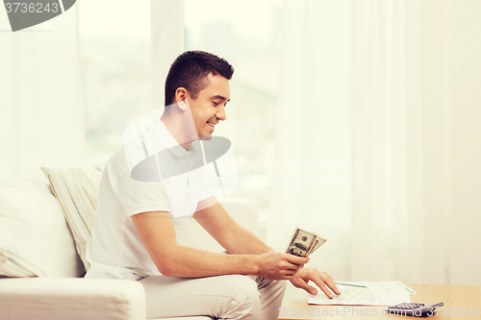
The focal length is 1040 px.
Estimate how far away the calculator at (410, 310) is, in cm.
228.5
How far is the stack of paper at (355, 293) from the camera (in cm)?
241.8
